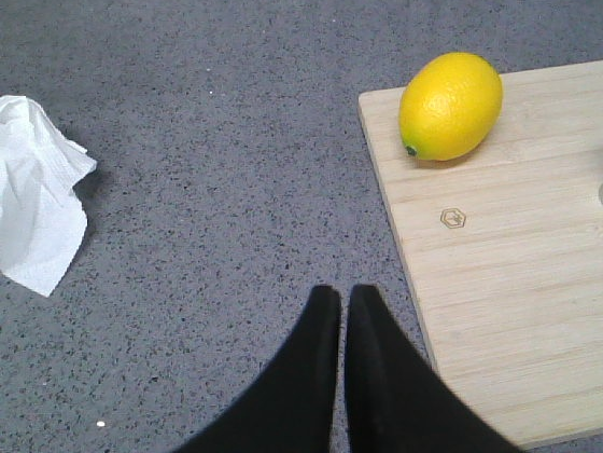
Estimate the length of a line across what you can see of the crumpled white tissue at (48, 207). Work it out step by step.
Actual size: about 13.4 cm
Opposite edges: (48, 118), (48, 296)
Size in the image = 296 - 118 = 178 px
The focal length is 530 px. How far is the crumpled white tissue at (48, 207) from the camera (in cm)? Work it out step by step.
Distance from the camera = focal length * actual size / size in the image = 530 * 13.4 / 178 = 39.9 cm
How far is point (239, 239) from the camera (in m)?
0.377
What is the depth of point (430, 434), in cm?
6.5
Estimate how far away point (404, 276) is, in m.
0.357
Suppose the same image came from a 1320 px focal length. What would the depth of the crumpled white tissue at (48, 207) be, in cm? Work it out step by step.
Distance from the camera = focal length * actual size / size in the image = 1320 * 13.4 / 178 = 99.4 cm
